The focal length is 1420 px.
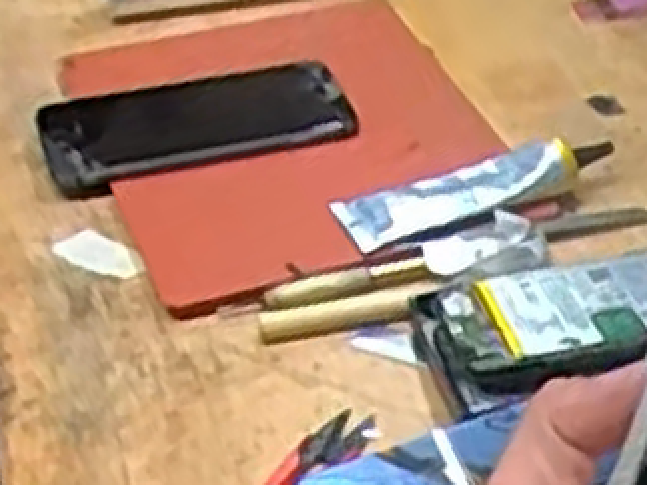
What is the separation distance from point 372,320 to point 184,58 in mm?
233

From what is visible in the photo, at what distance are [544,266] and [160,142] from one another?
21.5 cm

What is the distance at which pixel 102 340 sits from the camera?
0.63 m

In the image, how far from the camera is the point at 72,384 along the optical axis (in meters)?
0.60

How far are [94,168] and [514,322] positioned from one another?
0.23m

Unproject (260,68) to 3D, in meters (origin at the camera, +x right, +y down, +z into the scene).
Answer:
(-0.033, -0.095, 0.802)

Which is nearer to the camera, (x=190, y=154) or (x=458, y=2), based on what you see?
(x=190, y=154)

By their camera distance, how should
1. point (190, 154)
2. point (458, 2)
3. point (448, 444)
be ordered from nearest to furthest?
point (448, 444) → point (190, 154) → point (458, 2)

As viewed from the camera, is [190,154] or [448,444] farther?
[190,154]

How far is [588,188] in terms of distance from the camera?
70.0 centimetres

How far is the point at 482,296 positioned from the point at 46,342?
0.19 m

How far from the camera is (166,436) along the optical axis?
22.95 inches

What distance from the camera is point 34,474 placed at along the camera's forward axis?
1.875 feet

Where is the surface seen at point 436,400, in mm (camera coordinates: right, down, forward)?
(46, 65, 583)

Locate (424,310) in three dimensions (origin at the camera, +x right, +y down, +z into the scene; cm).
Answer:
(4.4, 3.0, 62.6)

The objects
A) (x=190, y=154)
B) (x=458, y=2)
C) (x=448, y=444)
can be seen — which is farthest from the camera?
(x=458, y=2)

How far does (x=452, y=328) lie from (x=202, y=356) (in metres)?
0.11

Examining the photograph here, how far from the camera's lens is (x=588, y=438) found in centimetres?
36.7

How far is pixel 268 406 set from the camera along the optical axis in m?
0.59

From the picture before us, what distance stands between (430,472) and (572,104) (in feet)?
1.02

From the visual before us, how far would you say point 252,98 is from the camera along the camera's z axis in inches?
30.43

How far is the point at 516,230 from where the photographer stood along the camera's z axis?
644 mm
